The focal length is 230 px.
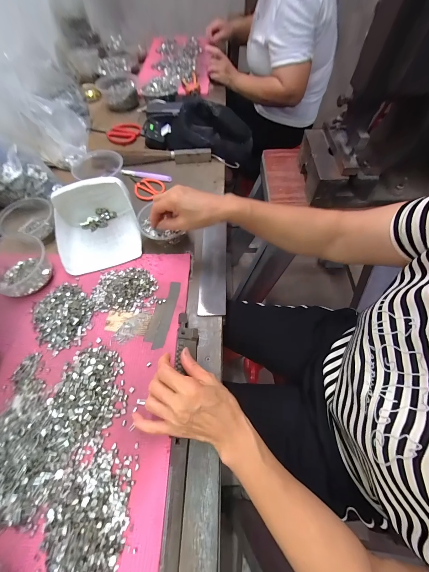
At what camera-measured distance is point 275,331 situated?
0.585 meters

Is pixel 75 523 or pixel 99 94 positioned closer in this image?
pixel 75 523

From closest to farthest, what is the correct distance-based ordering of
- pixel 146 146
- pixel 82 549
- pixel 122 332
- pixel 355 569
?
pixel 355 569, pixel 82 549, pixel 122 332, pixel 146 146

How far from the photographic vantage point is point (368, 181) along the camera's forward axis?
51.4 cm

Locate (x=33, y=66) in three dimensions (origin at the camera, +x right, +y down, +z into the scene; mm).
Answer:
(-459, -556, 582)

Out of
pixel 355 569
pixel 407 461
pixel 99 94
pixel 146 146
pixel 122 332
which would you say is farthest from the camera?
pixel 99 94

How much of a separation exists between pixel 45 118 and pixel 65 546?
2.709 feet

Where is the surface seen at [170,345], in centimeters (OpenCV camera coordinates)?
(-7.0, 9.5, 36.8)

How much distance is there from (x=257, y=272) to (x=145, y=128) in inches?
20.29

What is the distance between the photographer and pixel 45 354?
1.199 feet

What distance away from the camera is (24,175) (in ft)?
1.616

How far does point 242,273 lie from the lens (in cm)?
132.5

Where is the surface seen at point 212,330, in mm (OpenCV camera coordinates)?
(-4, 76, 395)

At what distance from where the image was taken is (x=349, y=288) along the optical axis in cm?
104.4

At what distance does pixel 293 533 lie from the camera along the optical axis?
23.7cm

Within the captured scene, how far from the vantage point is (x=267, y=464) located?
0.260 metres

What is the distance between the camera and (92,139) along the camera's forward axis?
2.258 feet

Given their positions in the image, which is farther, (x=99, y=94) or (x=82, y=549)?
(x=99, y=94)

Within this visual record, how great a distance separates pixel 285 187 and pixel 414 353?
500 millimetres

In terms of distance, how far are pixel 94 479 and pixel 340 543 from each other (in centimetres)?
28.2

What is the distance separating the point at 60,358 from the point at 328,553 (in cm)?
40.8

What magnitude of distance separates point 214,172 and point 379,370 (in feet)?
1.826

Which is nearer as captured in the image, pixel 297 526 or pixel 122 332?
pixel 297 526
